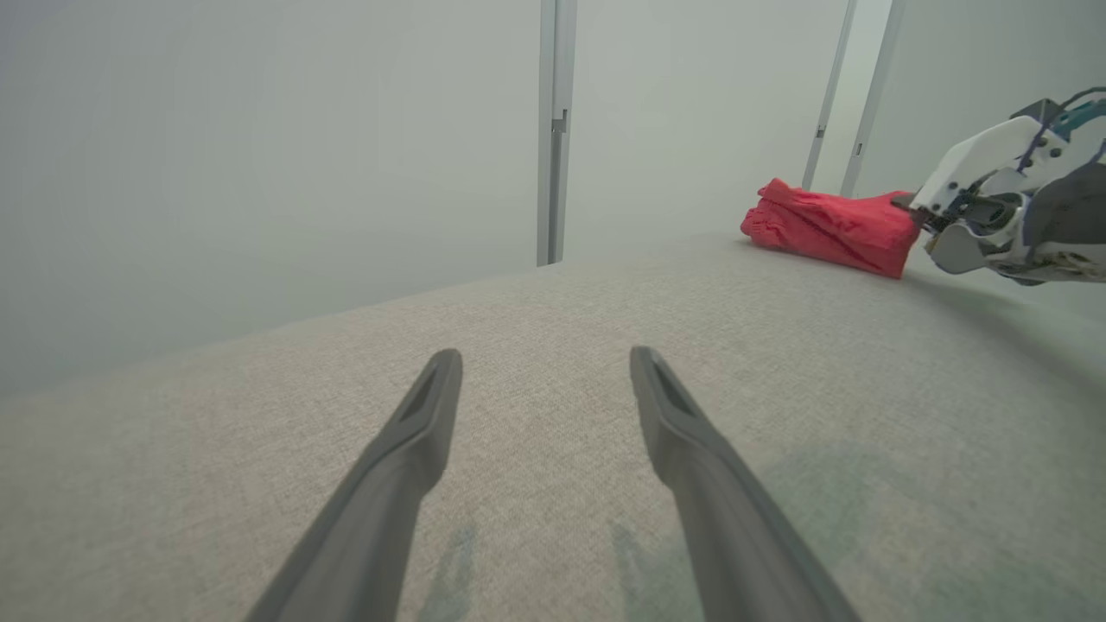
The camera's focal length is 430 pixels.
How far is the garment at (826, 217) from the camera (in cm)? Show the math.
Actual size ~ 15.0 cm
Edge pixels: (758, 201), (915, 239)
Size in pixels = sqrt((915 - 758)**2 + (239 - 201)**2) = 162 px
Depth = focal length * actual size / size in pixels = 430 * 15.0 / 162 = 39.8 cm
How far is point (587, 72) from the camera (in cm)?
68.3
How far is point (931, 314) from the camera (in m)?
0.30
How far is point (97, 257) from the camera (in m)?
0.40
